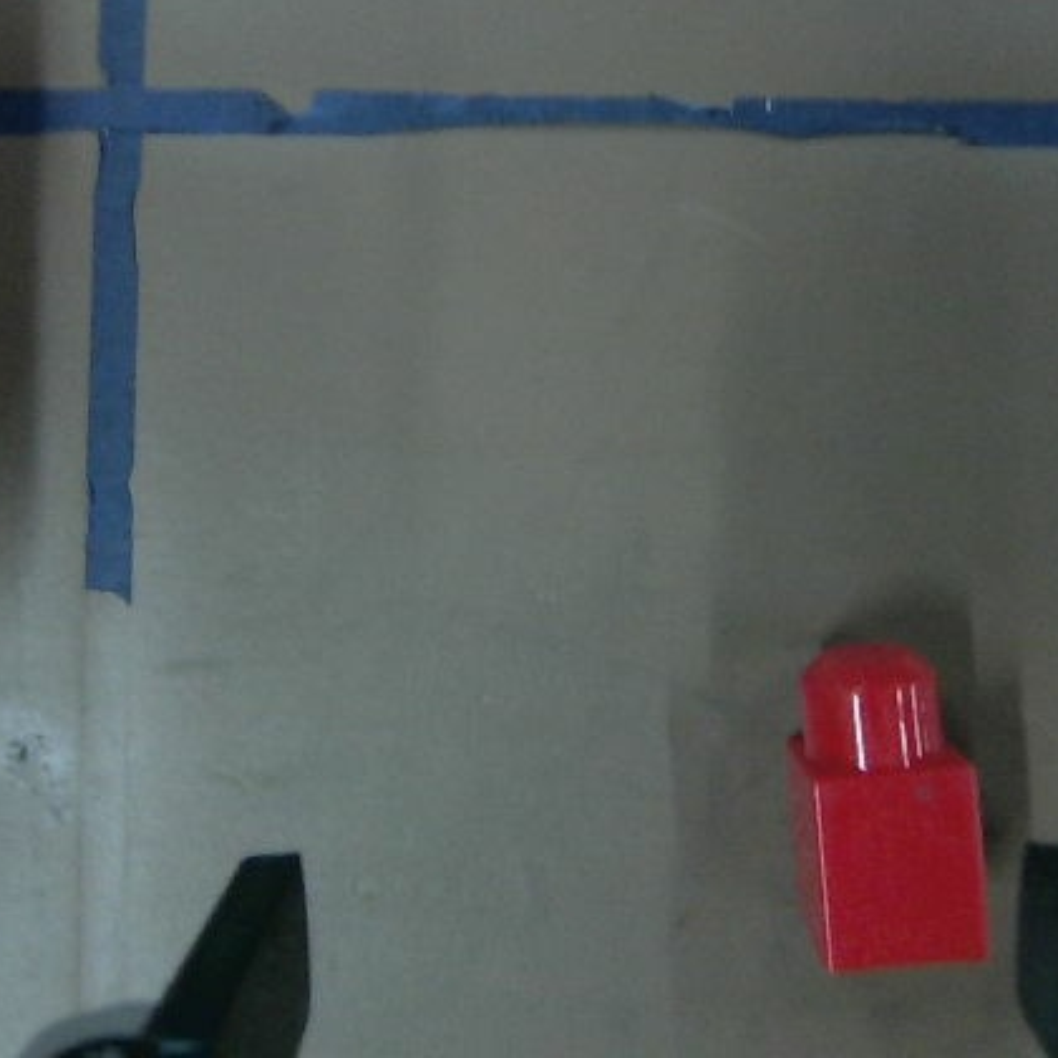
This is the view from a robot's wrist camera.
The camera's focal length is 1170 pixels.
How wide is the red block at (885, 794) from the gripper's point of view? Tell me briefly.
Roughly 3.4 centimetres.
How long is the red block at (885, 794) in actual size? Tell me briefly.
Best guess, 5.9 centimetres.
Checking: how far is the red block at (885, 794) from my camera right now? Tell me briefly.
The camera is 21.7 centimetres from the red block at (885, 794).
